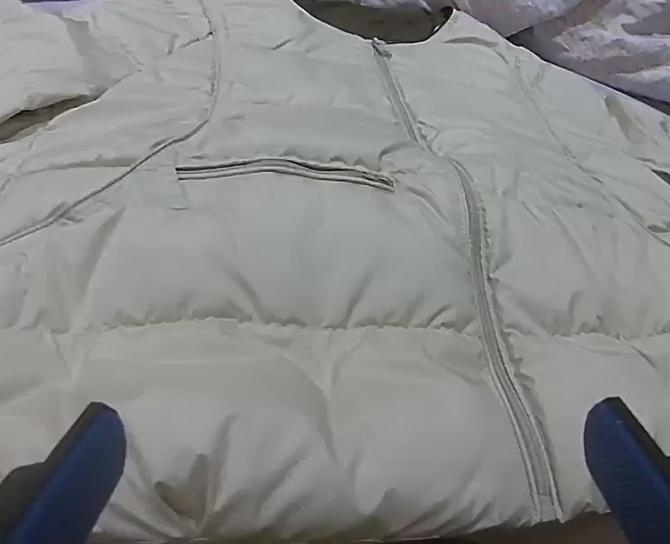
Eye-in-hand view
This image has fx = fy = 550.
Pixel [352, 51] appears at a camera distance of 48 centimetres.
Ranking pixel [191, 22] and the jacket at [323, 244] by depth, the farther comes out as pixel [191, 22].
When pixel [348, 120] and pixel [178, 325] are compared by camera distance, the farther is pixel [348, 120].
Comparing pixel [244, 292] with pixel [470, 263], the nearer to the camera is pixel [244, 292].
